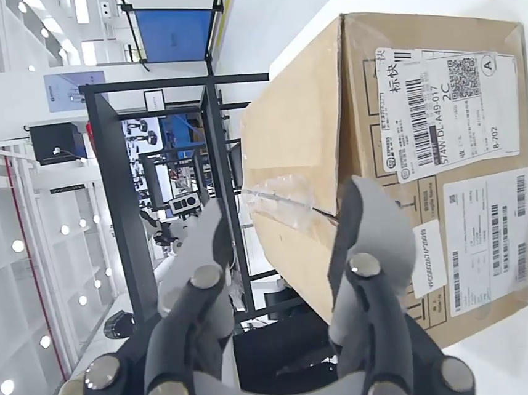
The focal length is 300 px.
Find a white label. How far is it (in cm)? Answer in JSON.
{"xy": [488, 211], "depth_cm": 22.0}
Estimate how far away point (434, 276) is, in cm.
20.7
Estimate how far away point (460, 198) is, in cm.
20.9
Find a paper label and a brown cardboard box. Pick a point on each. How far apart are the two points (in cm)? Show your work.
Paper label: pixel (428, 276), depth ≈ 20.6 cm
Brown cardboard box: pixel (310, 132), depth ≈ 22.3 cm
Gap across the image ≈ 13.0 cm
Depth gap = 22.3 − 20.6 = 1.7 cm
Distance = √(gap across the image² + depth gap²) = √(13.0² + 1.7²) = 13.1 cm
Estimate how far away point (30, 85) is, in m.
3.053
